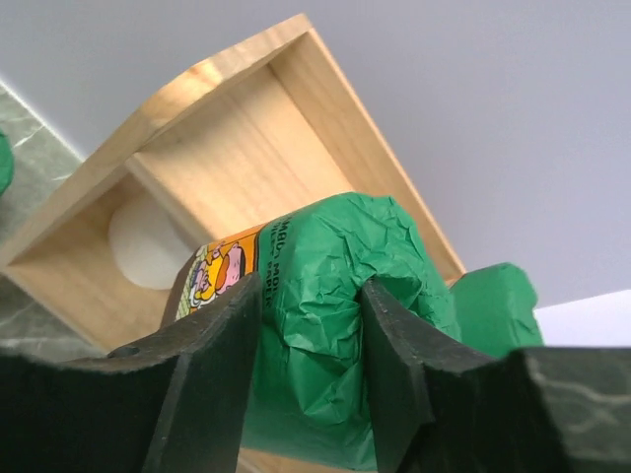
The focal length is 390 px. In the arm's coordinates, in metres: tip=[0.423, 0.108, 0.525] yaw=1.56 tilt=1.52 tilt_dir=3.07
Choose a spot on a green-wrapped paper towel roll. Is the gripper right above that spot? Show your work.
Green-wrapped paper towel roll: at (314, 255)
Where the gripper would land: (309, 282)
Offset right in the picture ≈ -0.014 m
Offset up in the picture ≈ 0.000 m
Picture right, in the arm's axes = (cos(yaw), sin(yaw)) = (cos(1.56), sin(1.56)) = (0.011, 1.000)
Picture up, in the arm's axes = (-sin(yaw), cos(yaw)) = (-1.000, 0.011)
Move = offset right · picture right + offset up · picture up = -0.014 · (0.011, 1.000) + 0.000 · (-1.000, 0.011) = (0.000, -0.014) m
New position = tip + move = (0.423, 0.108) + (0.000, -0.014) = (0.423, 0.094) m
Length of the move = √(0.000² + (-0.014)²) = 0.014 m
Lined up (within 0.02 m)? 0.014 < 0.02, so yes
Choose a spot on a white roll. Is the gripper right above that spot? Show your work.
White roll: at (148, 246)
Where the gripper would land: (309, 282)
Offset right in the picture ≈ 0.032 m, ignoring height (the point only appears left of the landing spot because of the viewpoint)
Offset up in the picture ≈ 0.131 m
Picture right, in the arm's axes = (cos(yaw), sin(yaw)) = (cos(1.56), sin(1.56)) = (0.011, 1.000)
Picture up, in the arm's axes = (-sin(yaw), cos(yaw)) = (-1.000, 0.011)
Move = offset right · picture right + offset up · picture up = 0.032 · (0.011, 1.000) + 0.131 · (-1.000, 0.011) = (-0.131, 0.033) m
New position = tip + move = (0.423, 0.108) + (-0.131, 0.033) = (0.292, 0.141) m
Length of the move = √((-0.131)² + 0.033²) = 0.135 m
Lined up (within 0.02 m)? 0.135 ≥ 0.02, so no
